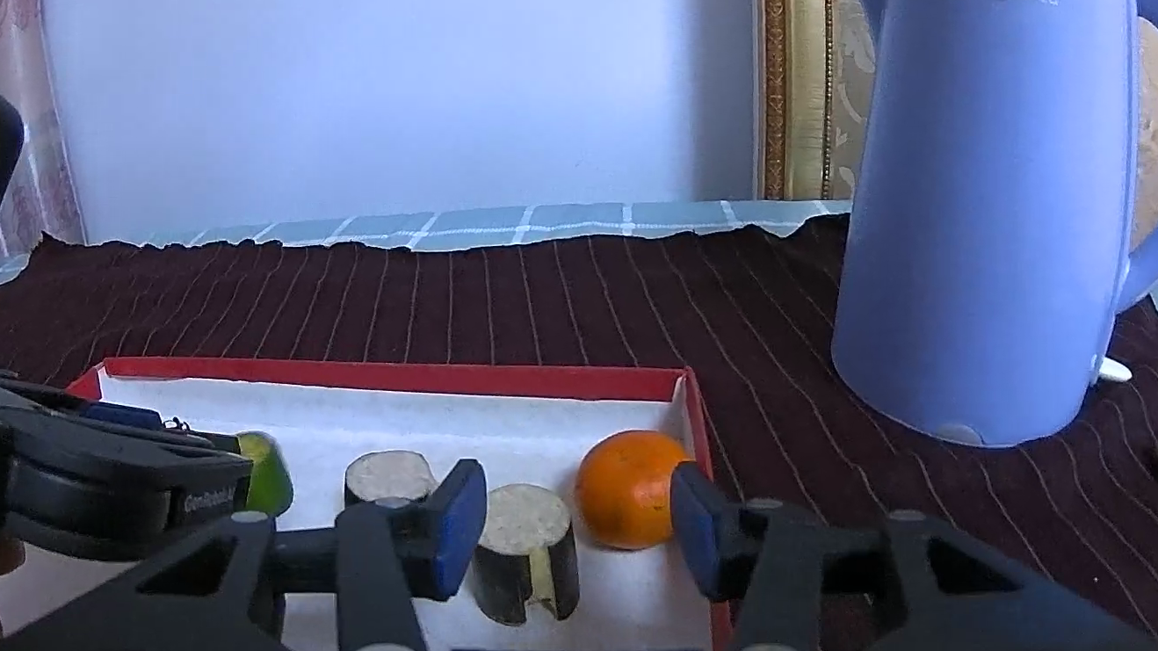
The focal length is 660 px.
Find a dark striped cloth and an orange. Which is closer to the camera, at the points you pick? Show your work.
Dark striped cloth: pixel (734, 306), depth ~ 38.9 cm
Orange: pixel (622, 480), depth ~ 20.9 cm
Compare the depths: 20.9 < 38.9
Closer to the camera: orange
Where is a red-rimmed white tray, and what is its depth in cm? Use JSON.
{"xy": [529, 424], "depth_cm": 27.7}
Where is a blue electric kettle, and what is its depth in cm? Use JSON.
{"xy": [987, 278], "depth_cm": 23.2}
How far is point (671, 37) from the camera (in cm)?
71.4
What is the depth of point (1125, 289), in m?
0.237
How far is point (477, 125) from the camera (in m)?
0.805
